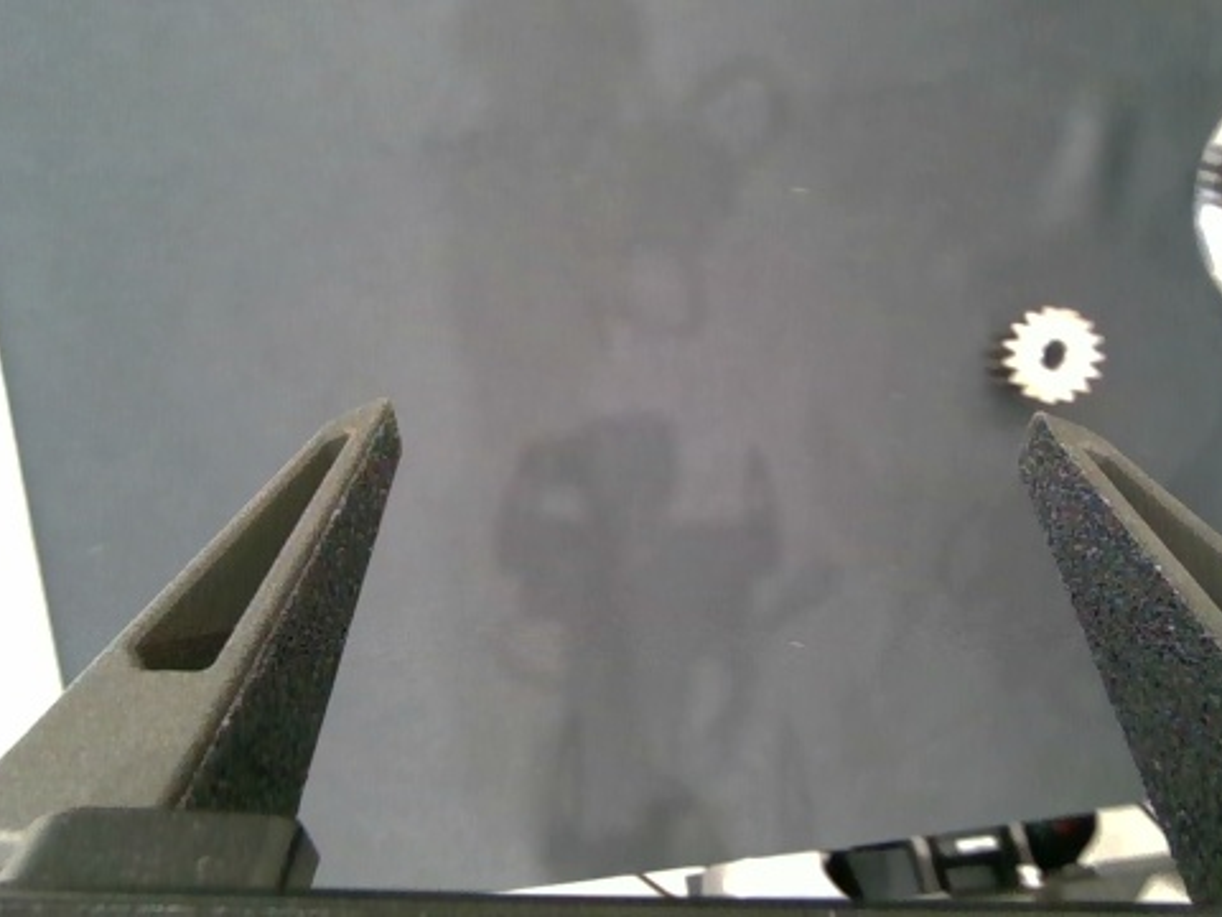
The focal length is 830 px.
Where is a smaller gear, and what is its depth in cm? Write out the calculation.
Location: (1052, 355)
Edge pixels: (1011, 327), (1090, 379)
Apparent size = sqrt((1090 - 1011)^2 + (379 - 327)^2) = 95 px
Real size ≈ 4.3 cm
Distance = focal length * real size / apparent size = 830 * 4.3 / 95 = 37.6 cm
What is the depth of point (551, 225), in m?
0.386
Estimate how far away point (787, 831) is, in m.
0.410
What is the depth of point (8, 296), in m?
0.382
